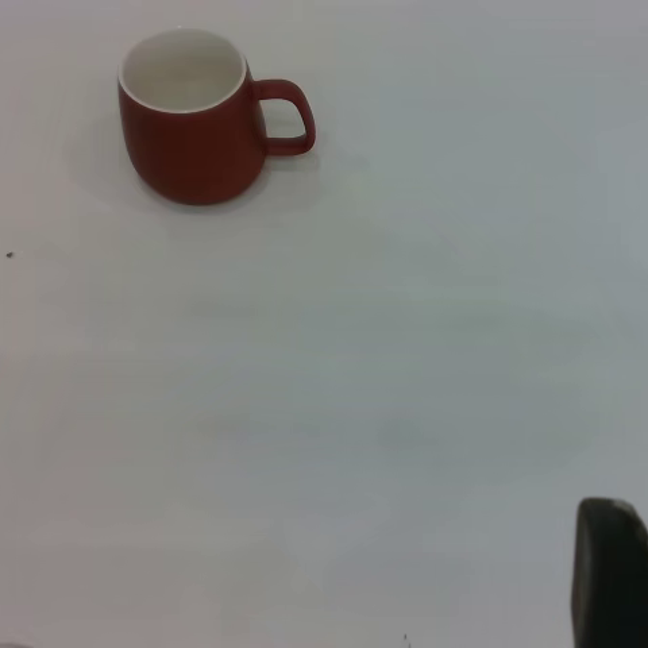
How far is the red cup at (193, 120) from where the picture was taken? approx. 19.1 inches
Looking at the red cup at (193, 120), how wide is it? approx. 3.8 inches
